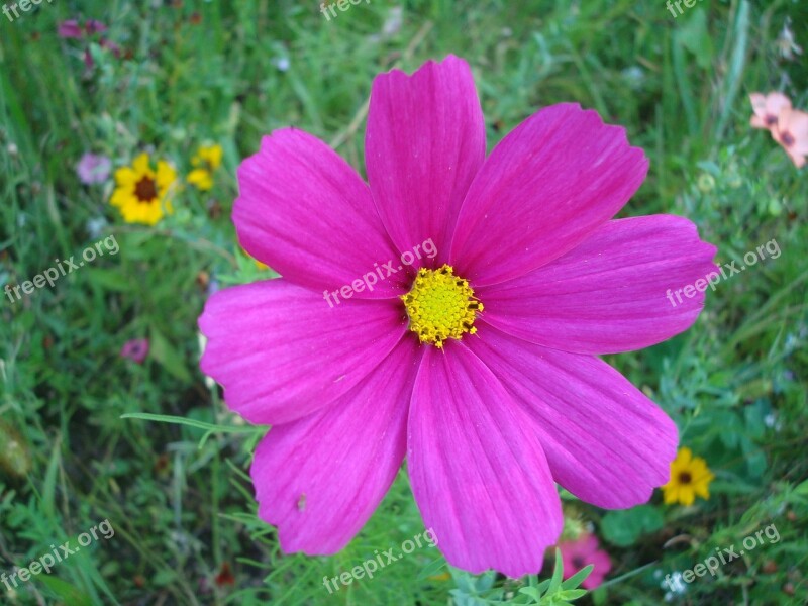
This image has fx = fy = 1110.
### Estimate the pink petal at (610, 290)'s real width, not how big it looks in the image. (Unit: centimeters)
1.8 cm.

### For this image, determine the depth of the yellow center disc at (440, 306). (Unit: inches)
6.8 in.

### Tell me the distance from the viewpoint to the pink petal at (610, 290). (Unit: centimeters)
16.6 cm.

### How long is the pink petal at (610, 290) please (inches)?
1.4 in.

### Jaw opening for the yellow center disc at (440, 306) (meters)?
0.011 m.

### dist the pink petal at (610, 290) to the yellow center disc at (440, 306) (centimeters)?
2.6 cm.

